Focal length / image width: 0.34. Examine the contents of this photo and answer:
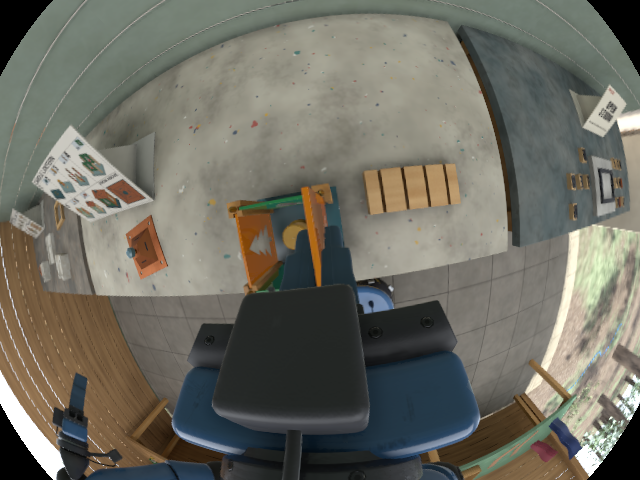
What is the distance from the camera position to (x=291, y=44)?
1.180 ft

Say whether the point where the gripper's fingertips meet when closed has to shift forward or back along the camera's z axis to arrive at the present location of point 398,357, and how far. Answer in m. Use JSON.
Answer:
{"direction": "back", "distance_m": 0.104}

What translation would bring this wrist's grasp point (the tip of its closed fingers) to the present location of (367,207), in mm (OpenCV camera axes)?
(89, -64, 243)

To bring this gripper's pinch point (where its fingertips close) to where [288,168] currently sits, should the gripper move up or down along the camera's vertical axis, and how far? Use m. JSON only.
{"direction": "up", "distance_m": 0.143}

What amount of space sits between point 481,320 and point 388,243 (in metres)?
1.552

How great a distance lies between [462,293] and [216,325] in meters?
1.617

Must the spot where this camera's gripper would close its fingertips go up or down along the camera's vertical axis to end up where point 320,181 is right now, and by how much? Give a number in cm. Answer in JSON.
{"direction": "up", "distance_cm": 11.5}

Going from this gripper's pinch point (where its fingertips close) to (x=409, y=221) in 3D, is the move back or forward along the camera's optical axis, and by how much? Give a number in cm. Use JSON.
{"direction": "forward", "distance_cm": 24.5}

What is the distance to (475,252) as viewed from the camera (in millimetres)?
400

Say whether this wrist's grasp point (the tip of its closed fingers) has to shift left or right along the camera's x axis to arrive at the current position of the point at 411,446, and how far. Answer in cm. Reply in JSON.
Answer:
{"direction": "right", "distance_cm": 2.1}

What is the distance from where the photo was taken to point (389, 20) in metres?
0.326

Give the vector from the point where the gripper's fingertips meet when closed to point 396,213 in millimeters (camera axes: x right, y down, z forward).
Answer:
(148, -54, 245)

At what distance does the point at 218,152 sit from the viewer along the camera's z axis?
1.347 ft

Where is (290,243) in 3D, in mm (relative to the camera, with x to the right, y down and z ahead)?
(-46, 5, 333)

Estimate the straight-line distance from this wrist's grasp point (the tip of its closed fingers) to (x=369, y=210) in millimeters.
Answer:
247

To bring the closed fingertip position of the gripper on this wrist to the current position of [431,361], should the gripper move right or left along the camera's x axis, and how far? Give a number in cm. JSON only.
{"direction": "right", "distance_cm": 3.1}

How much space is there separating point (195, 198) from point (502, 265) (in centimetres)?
184.4

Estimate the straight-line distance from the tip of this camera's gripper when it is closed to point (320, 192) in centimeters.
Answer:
9.0

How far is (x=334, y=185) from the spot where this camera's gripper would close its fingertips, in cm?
27.0

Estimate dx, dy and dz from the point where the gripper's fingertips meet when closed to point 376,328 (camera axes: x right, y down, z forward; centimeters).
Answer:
(1.7, 2.6, -9.4)
